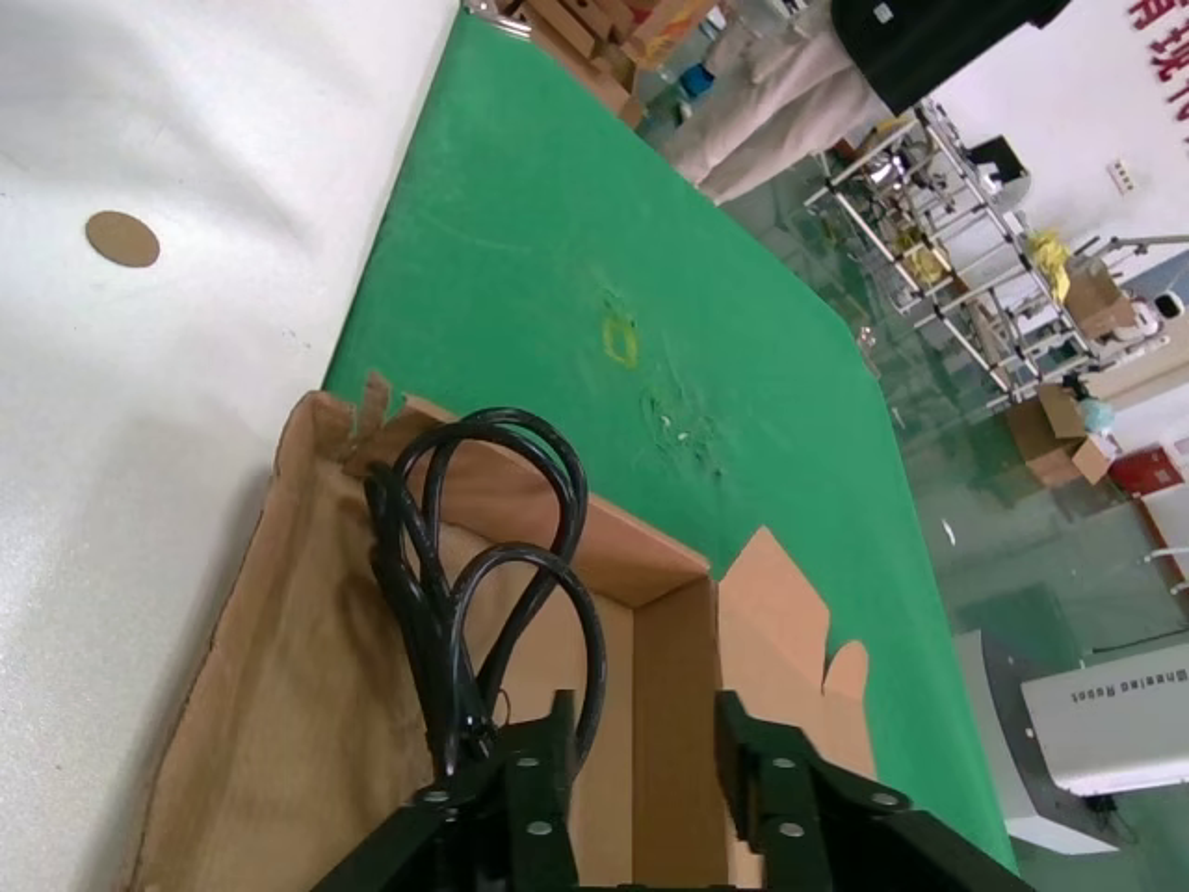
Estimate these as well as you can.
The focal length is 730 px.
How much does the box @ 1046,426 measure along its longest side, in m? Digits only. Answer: 0.60
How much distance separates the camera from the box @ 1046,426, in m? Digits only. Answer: 4.80
